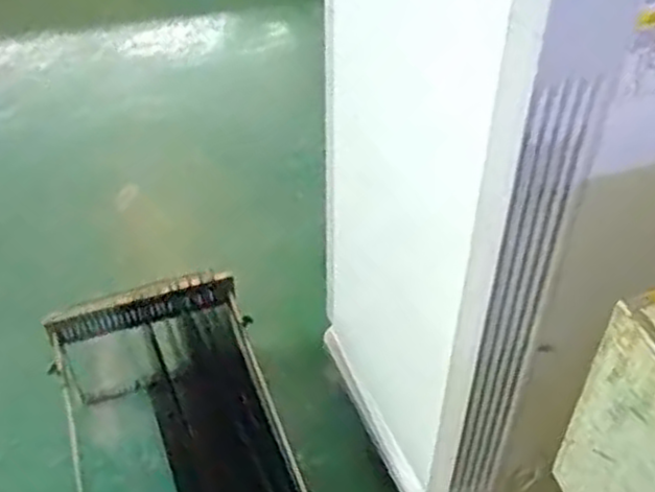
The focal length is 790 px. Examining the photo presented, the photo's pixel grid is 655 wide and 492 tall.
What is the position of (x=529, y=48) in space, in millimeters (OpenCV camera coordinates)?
(216, -210, 851)

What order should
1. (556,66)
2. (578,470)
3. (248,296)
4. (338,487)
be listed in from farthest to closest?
(248,296) > (338,487) > (556,66) > (578,470)

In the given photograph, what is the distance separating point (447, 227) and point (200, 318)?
24.63 inches

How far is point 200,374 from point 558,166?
1250 mm

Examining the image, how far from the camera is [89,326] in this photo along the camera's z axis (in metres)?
1.871

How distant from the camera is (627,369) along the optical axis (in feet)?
2.152

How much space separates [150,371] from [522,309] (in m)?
1.134

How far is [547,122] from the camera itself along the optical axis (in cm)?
90.3

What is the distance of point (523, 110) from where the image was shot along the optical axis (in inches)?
35.36

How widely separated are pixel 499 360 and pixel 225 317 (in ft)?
2.859

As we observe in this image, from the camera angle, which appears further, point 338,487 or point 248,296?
point 248,296

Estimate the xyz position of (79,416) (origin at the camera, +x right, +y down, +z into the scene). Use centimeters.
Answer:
(-56.5, 39.1, 179.6)

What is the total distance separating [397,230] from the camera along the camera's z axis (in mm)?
1825

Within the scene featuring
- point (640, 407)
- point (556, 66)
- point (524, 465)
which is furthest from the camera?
point (524, 465)

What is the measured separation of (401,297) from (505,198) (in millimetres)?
936

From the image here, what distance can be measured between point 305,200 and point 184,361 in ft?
2.785

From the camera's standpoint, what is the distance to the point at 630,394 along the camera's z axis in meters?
0.659

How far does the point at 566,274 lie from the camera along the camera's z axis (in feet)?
3.887

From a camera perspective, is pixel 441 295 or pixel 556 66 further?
pixel 441 295

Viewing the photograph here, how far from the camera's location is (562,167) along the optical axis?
958 millimetres

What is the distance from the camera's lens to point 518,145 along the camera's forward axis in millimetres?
925

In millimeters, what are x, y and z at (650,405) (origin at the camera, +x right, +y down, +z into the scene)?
(262, 130, 632)

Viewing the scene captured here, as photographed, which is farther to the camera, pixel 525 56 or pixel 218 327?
pixel 218 327
